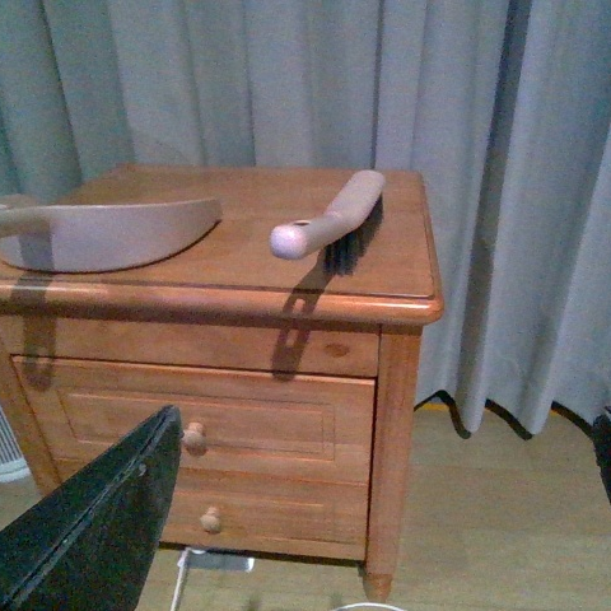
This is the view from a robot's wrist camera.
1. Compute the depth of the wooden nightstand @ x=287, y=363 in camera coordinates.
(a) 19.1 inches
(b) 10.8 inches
(a)
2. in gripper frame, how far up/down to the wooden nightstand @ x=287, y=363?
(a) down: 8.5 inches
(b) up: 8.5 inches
(a)
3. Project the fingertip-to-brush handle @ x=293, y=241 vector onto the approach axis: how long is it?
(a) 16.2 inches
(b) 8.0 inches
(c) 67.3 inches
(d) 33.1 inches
(b)
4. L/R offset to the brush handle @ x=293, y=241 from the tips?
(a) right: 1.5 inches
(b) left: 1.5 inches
(b)
